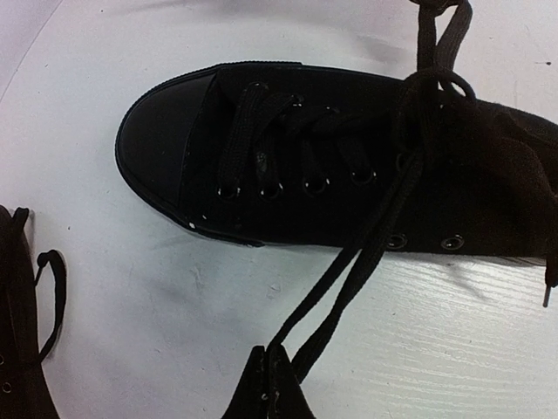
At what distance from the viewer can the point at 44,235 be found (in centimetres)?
18.5

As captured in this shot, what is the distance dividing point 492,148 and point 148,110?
0.137m

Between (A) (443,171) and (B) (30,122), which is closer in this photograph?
(A) (443,171)

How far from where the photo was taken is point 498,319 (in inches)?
4.30

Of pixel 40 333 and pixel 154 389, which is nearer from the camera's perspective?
pixel 154 389

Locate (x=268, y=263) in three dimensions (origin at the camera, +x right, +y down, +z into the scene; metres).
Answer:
(-0.001, 0.029, 0.142)

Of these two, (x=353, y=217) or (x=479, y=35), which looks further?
(x=479, y=35)

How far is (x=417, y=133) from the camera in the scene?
3.36 inches

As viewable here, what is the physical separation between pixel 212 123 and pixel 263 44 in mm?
96

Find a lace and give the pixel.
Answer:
(350, 280)

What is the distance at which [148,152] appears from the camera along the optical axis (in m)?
0.118

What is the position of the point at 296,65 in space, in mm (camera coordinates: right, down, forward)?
(11, -64, 128)

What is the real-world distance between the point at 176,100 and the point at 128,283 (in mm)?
108

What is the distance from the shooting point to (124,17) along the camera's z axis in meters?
0.226

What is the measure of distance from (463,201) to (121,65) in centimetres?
24.9

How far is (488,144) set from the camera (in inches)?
2.85

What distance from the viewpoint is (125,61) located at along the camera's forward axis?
205 mm

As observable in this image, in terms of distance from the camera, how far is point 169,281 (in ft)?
0.498
